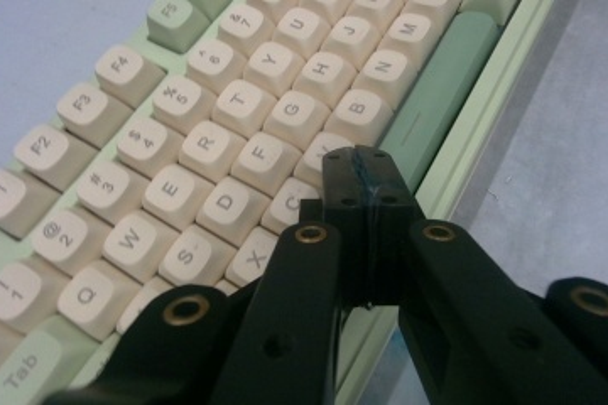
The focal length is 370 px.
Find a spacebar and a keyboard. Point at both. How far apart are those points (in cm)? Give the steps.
Spacebar: at (429, 108), depth ≈ 11.7 cm
Keyboard: at (141, 201), depth ≈ 11.7 cm
Difference in the image plane ≈ 9.7 cm
Depth difference = 11.7 − 11.7 = 0.0 cm
Distance = √(difference in the image plane² + depth difference²) = √(9.7² + 0.0²) = 9.7 cm
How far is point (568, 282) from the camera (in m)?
0.07
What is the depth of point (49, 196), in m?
0.12
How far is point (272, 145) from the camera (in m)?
0.12
